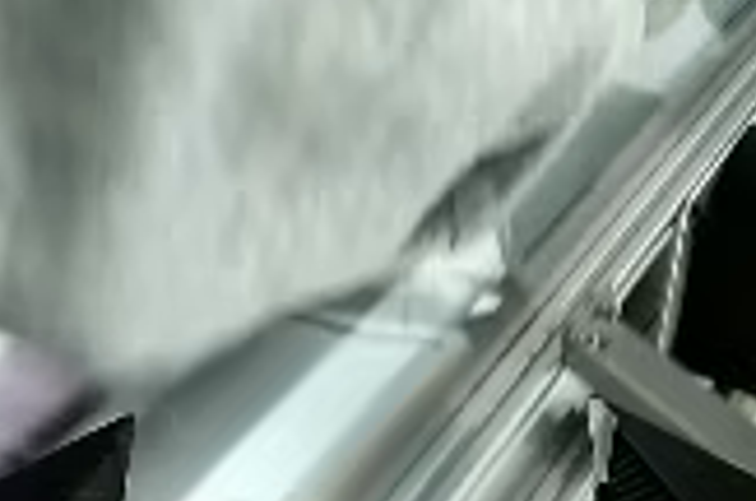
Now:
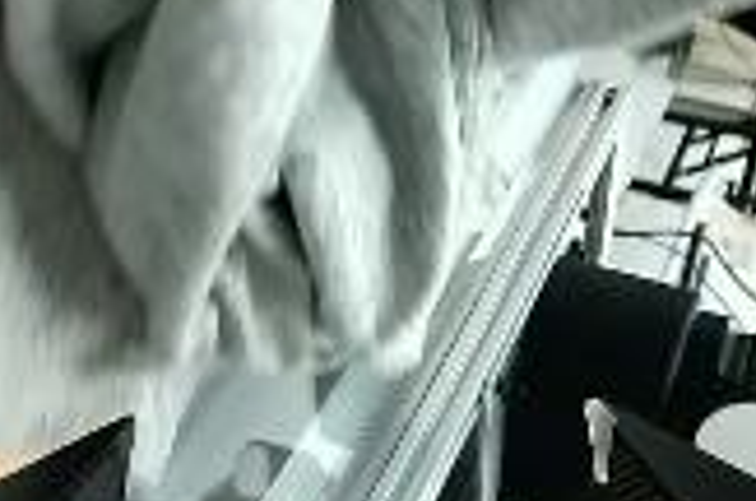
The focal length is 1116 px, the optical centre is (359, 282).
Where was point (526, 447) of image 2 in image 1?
[708, 290]
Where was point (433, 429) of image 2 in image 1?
[635, 226]
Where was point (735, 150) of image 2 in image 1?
out of view
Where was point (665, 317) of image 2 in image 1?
out of view
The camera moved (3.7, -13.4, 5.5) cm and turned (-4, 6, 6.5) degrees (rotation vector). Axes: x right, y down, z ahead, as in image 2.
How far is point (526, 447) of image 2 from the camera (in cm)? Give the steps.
In image 1: (708, 290)
Lens distortion: small
Without the rotation = (708, 290) rotated by (4, -6, -6.5) degrees = (579, 181)
Parallax in y = 181 − 447 = -266 px
Pixels from centre = 181 − 282 = -101 px
Depth = (focal length × move down − pixels from centre × move ahead) / parallax = (1116 × (-13.4) − (-101) × 5.5) / (-266) = (-14954.4 − (-555.5)) / (-266) = -14398.9 / (-266) = 54.1 cm
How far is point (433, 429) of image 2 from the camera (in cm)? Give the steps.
In image 1: (635, 226)
Lens distortion: small
Without the rotation = (635, 226) rotated by (4, -6, -6.5) degrees = (503, 125)
Parallax in y = 125 − 429 = -304 px
Pixels from centre = 125 − 282 = -157 px
Depth = (focal length × move down − pixels from centre × move ahead) / parallax = (1116 × (-13.4) − (-157) × 5.5) / (-304) = (-14954.4 − (-863.5)) / (-304) = -14090.9 / (-304) = 46.4 cm
